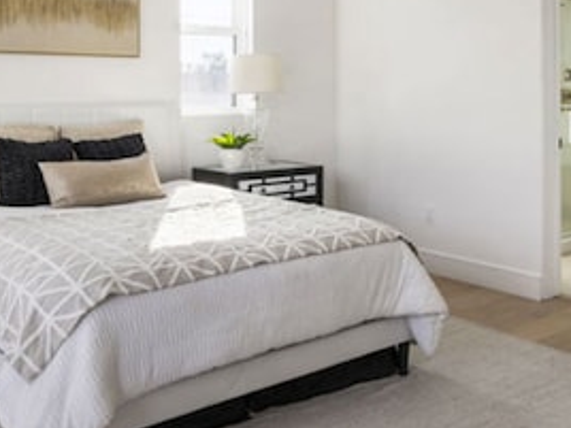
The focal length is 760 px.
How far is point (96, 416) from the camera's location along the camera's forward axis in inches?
94.8

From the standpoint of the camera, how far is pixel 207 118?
5236mm

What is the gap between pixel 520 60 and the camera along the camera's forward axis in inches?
175

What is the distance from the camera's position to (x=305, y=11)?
5595mm

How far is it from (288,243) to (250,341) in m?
0.42

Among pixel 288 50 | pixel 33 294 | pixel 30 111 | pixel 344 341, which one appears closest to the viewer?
pixel 33 294

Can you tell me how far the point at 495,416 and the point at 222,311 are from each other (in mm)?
1157

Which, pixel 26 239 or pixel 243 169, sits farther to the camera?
pixel 243 169

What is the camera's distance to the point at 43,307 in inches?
102

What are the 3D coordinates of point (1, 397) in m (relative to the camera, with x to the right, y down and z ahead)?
(-0.96, 0.61, 2.78)

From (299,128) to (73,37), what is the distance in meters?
1.82

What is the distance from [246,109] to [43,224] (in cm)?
230

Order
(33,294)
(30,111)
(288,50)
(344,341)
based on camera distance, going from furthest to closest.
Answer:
(288,50), (30,111), (344,341), (33,294)

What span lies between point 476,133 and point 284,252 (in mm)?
2330

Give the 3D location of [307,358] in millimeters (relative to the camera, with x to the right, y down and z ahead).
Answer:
(95, 558, 3077)

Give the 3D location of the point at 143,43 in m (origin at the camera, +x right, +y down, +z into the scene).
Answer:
(-0.90, -1.09, 4.83)

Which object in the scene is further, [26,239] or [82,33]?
[82,33]

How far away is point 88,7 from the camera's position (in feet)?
15.0

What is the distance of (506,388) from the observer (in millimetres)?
3269

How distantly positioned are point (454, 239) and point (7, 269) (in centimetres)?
308

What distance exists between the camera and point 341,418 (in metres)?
3.04

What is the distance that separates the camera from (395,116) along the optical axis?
17.7 ft

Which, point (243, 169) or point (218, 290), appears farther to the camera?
point (243, 169)
